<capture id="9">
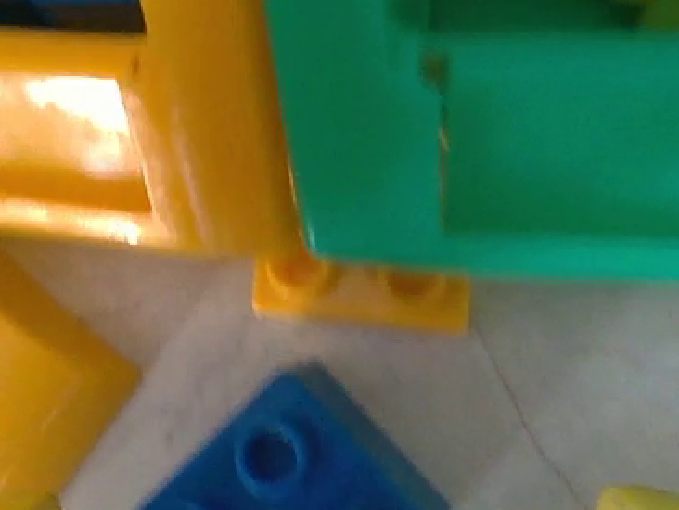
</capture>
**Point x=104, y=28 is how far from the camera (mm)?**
101

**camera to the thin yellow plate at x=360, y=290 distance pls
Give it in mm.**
103

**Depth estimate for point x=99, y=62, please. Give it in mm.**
74

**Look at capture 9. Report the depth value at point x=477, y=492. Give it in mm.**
110

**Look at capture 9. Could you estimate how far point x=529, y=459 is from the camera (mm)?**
109

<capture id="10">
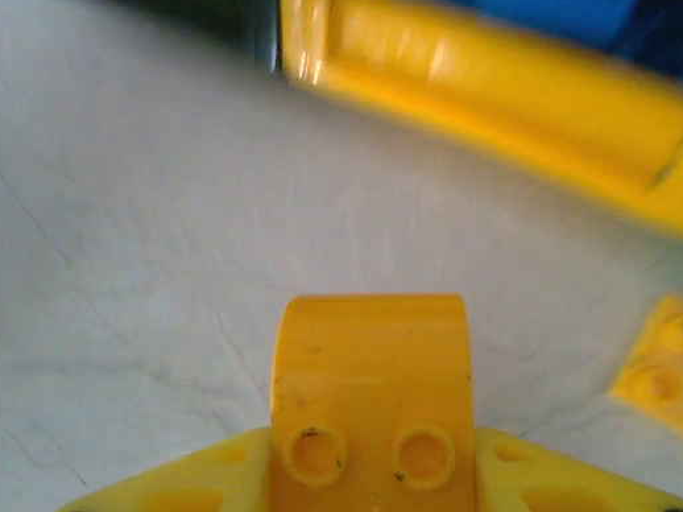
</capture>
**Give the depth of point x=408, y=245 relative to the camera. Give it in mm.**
167

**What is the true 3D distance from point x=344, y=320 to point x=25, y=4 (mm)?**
245

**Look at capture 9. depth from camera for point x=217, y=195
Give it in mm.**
77

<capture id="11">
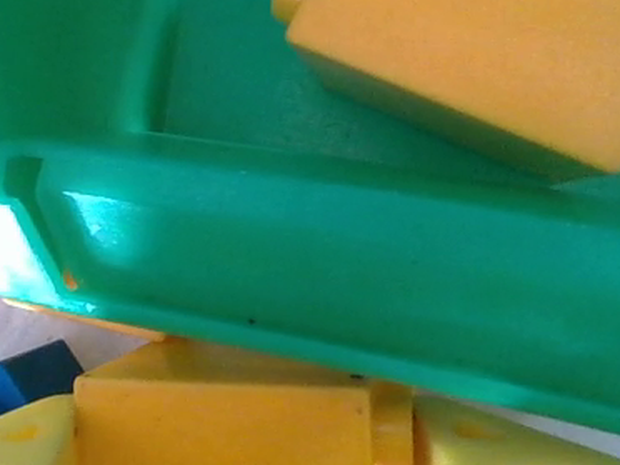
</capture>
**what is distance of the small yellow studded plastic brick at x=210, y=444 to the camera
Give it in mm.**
79

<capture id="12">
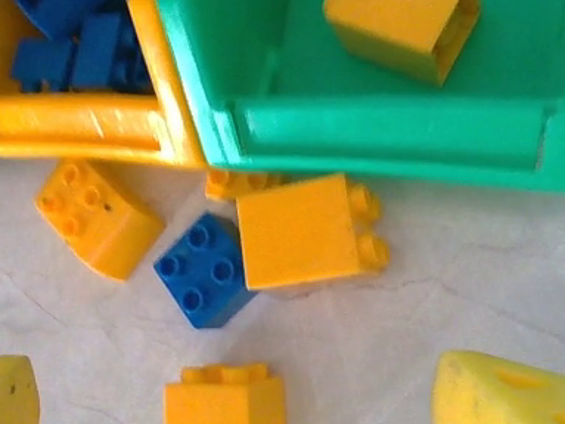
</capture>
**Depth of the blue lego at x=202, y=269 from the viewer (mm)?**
214

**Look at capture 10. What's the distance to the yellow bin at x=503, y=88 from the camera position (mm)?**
123

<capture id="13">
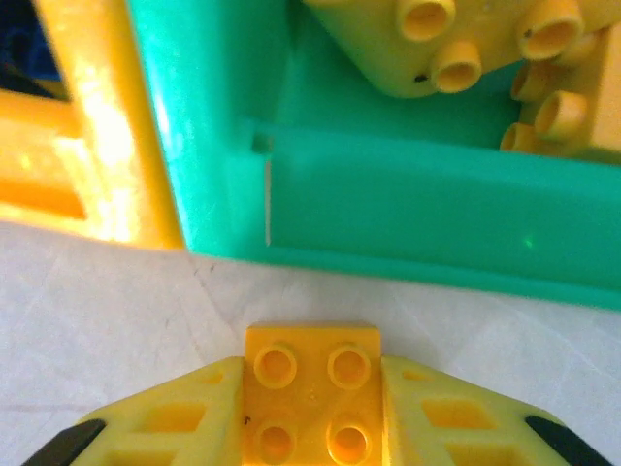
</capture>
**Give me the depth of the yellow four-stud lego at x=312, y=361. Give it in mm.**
87

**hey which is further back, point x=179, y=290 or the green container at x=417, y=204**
point x=179, y=290

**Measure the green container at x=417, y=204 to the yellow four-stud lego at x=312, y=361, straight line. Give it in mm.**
47

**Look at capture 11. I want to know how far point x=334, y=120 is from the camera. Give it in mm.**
104

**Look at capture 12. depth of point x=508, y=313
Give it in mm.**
194

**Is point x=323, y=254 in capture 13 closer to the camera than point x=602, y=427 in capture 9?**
yep

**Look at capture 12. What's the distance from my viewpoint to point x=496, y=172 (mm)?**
167

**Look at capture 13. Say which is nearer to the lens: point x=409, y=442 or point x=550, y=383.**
point x=409, y=442

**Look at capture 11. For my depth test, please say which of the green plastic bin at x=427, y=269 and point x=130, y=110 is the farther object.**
point x=130, y=110

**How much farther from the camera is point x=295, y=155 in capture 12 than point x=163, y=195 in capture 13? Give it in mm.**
123

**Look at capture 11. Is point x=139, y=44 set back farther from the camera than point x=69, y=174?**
yep

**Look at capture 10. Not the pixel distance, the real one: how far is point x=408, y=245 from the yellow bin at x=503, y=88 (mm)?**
60

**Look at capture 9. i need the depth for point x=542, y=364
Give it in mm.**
109

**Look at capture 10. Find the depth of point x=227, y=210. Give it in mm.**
190

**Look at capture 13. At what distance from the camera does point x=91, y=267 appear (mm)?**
105

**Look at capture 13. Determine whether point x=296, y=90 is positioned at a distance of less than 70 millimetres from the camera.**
nope

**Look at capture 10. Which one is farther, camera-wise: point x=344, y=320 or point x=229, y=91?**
point x=229, y=91

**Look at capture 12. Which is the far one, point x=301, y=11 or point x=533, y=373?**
point x=301, y=11

